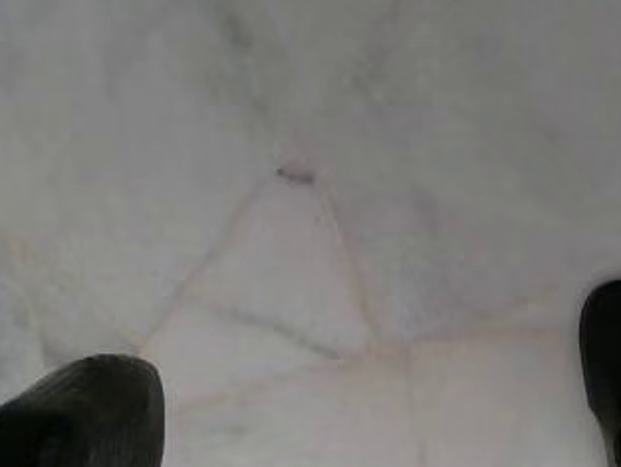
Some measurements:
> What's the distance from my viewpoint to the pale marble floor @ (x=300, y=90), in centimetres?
It's about 68.7 cm away.
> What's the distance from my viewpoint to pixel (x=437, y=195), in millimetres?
I'd estimate 655 mm.
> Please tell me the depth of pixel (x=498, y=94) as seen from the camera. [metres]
Close to 0.649 m.
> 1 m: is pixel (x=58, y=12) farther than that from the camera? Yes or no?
no
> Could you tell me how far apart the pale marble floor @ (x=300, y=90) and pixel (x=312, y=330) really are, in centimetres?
That's roughly 20.1 cm.
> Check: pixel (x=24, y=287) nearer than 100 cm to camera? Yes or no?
yes
